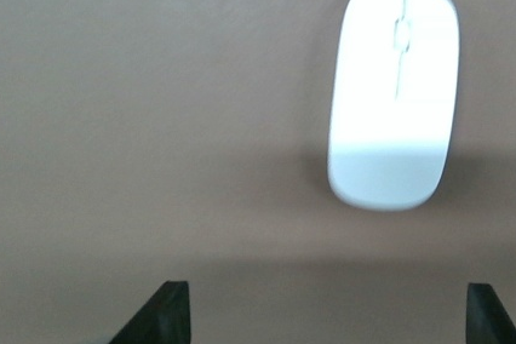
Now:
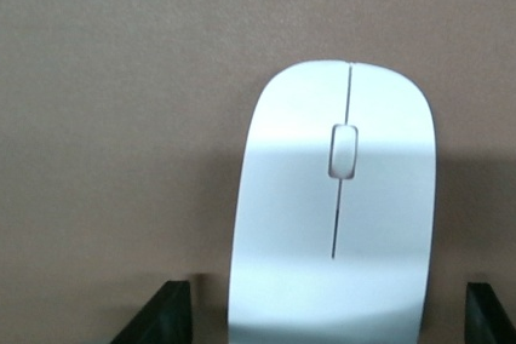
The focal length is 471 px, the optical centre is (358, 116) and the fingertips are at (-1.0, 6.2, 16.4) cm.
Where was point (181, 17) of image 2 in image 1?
out of view
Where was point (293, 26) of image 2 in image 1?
out of view
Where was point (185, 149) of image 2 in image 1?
[296, 41]
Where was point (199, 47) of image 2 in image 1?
out of view
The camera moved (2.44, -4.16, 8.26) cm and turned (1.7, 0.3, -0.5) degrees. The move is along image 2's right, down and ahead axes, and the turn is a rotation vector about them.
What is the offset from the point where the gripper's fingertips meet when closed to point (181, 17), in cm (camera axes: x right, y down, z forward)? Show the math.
In image 1: out of view, so can't triangulate
Depth ≈ 15.1 cm
Right of the camera = (x - centre x) · depth / focal length = (181 - 358) · 15.1 / 471 = -5.7 cm
Down from the camera = (y - centre y) · depth / focal length = (17 - 116) · 15.1 / 471 = -3.2 cm
Offset = (right, down, depth) - fingertips = (-5.7, -3.2, 15.1) - (-1.0, 6.2, 16.4) = (-4.7, -9.4, -1.3) cm
If I closed now, would that point be between the fingertips? no
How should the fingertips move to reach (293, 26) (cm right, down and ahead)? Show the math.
In image 1: out of view, so can't triangulate
Depth ≈ 15.4 cm
Right of the camera = (x - centre x) · depth / focal length = (293 - 358) · 15.4 / 471 = -2.1 cm
Down from the camera = (y - centre y) · depth / focal length = (26 - 116) · 15.4 / 471 = -2.9 cm
Offset = (right, down, depth) - fingertips = (-2.1, -2.9, 15.4) - (-1.0, 6.2, 16.4) = (-1.1, -9.1, -1.0) cm
If I closed now, would that point be between the fingertips? no
